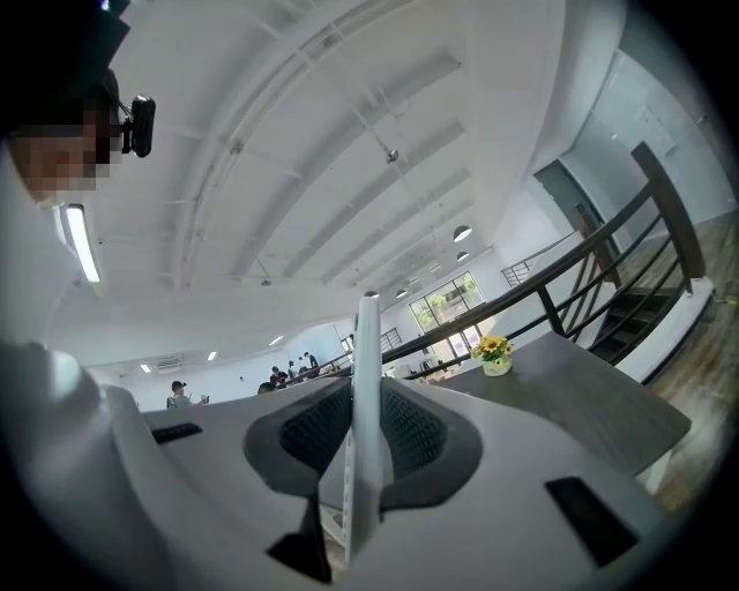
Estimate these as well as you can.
camera-nearest of the surface at (206, 299) and the surface at (266, 144) ... The surface at (266, 144).
the surface at (396, 196) z distance from camera ... 406 cm.
more remote of the surface at (521, 359) and the surface at (231, 277) ... The surface at (231, 277).
shallower of the surface at (408, 157) and the surface at (394, 246) ... The surface at (408, 157).
spatial distance the surface at (408, 157) to the surface at (206, 299) ... 584 cm.
